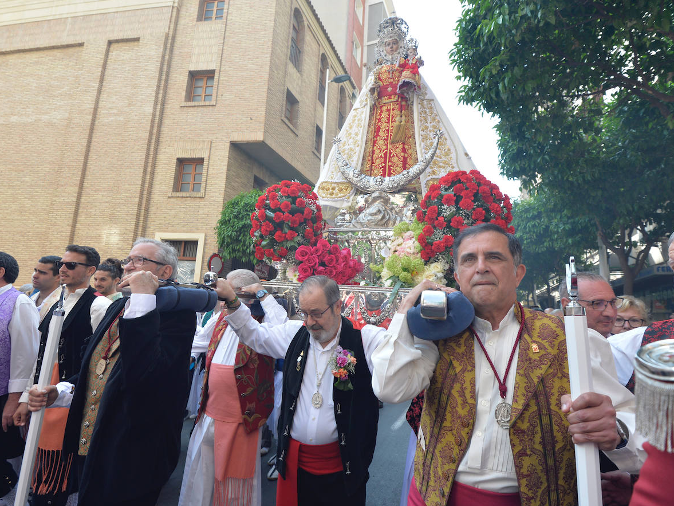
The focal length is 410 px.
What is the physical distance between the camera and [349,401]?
267 centimetres

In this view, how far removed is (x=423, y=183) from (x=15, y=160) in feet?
56.7

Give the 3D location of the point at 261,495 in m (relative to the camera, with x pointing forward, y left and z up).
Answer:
(3.95, 0.73, -2.34)

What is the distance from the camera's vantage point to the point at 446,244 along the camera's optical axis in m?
4.13

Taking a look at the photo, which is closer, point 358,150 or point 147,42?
point 358,150

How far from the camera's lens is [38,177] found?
15.5 m

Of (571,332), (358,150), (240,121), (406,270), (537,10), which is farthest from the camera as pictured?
(240,121)

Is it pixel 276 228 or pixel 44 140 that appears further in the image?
pixel 44 140

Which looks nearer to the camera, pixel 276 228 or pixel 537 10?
pixel 276 228

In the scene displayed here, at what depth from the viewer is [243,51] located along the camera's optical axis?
15.2 m

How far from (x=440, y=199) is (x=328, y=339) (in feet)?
7.31

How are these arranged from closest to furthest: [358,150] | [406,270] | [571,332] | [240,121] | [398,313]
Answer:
[571,332] → [398,313] → [406,270] → [358,150] → [240,121]

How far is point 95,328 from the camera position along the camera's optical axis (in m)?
3.25

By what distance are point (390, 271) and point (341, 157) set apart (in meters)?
3.30

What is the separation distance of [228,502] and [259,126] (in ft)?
43.4

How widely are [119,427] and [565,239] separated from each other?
15.7 meters

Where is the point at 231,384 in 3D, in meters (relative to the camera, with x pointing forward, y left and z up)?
(3.37, 0.88, -1.09)

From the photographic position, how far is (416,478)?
182cm

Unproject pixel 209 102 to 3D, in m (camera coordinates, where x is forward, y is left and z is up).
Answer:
(15.08, 4.74, 5.60)

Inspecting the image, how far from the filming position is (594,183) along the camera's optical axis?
34.1 feet

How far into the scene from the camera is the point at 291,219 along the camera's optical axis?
15.6 feet

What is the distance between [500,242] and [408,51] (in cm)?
677

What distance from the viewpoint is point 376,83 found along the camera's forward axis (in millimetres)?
7544
